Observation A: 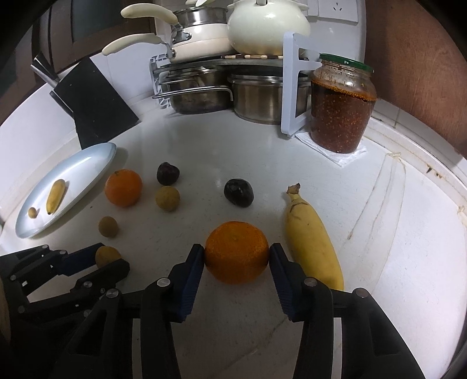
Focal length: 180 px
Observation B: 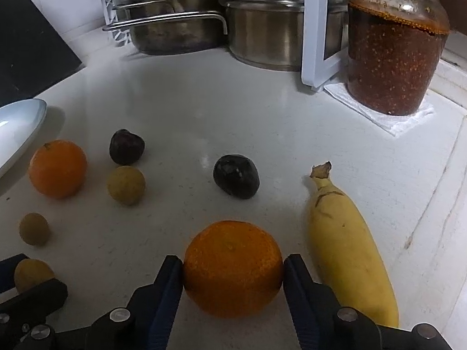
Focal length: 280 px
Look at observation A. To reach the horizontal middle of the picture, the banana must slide left.
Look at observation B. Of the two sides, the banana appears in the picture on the right.
